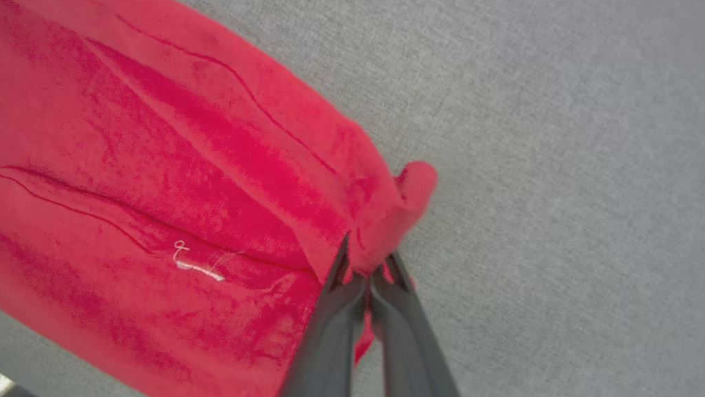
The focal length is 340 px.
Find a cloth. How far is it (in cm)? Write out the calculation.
Location: (152, 182)
Edge pixels: (23, 322), (218, 25)
Span in pixels = √((218 − 23)² + (322 − 25)²) = 355 px
Real span ≈ 18.8 cm
Depth = focal length × real span / span in pixels = 340 × 18.8 / 355 = 18.0 cm
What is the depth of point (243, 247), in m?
0.179
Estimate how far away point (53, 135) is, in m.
0.178
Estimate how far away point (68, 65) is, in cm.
17.7
